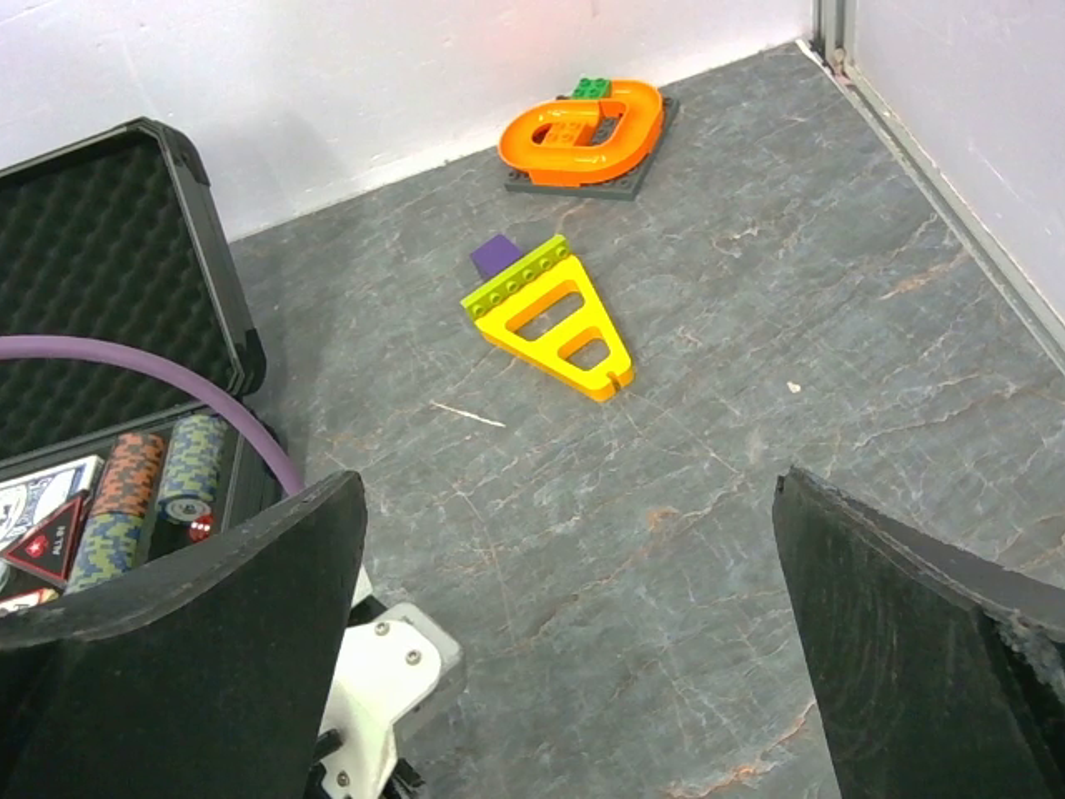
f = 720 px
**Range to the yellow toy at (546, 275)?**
About 22.2 inches

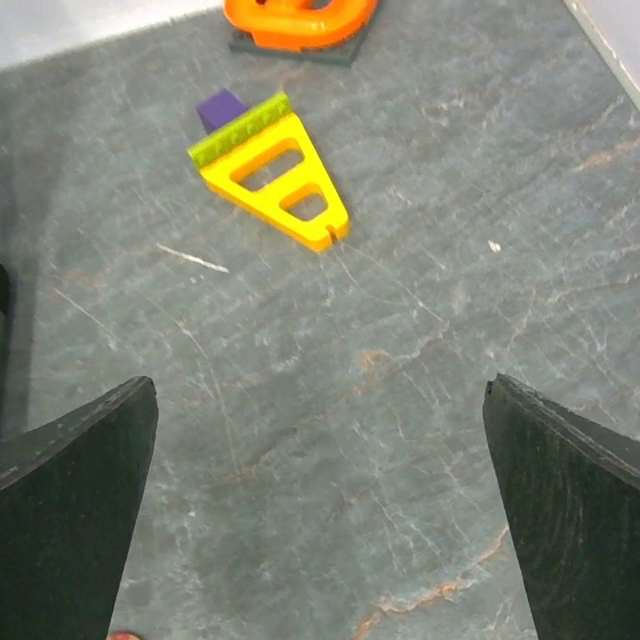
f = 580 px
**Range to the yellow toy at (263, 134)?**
About 19.0 inches

